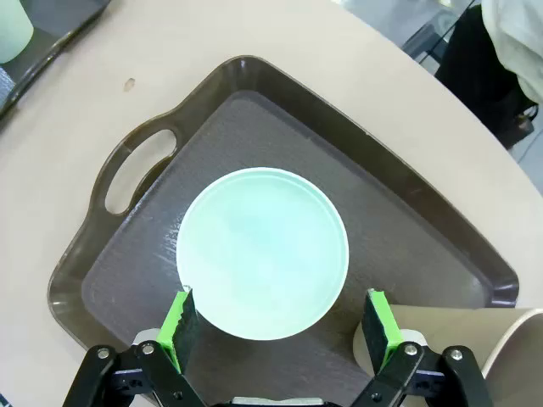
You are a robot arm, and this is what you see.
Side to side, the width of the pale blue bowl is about 0.113 m.
